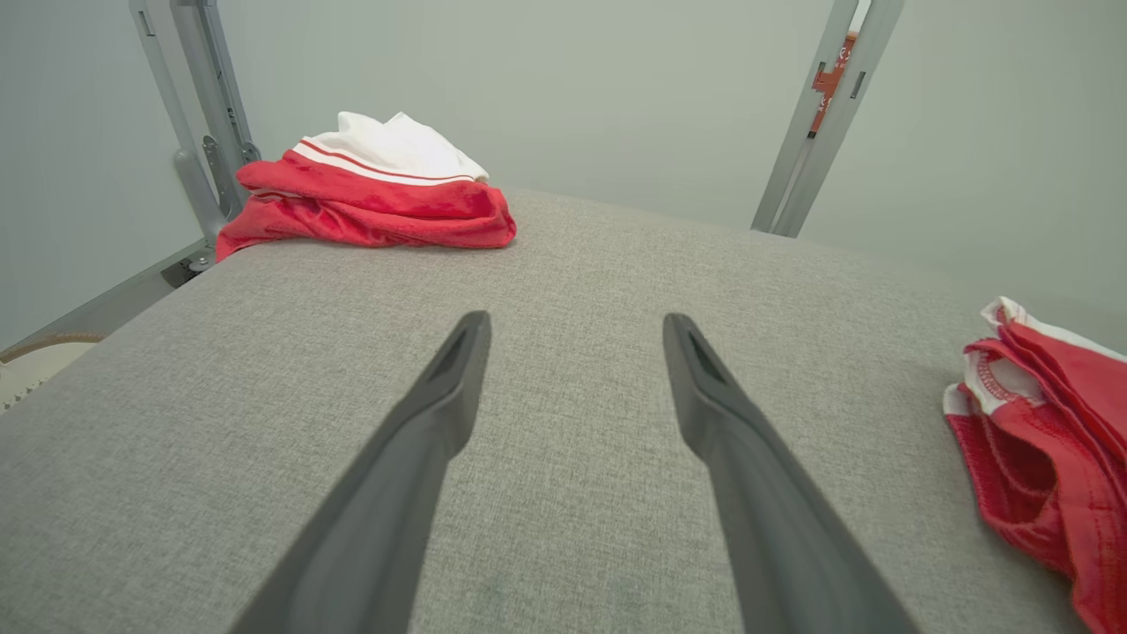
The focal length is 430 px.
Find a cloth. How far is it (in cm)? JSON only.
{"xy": [373, 186], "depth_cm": 34.2}
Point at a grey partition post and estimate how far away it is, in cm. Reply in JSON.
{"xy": [229, 148], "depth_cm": 81.0}
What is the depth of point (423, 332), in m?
0.258
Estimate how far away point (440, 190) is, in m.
0.336
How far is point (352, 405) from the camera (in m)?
0.215
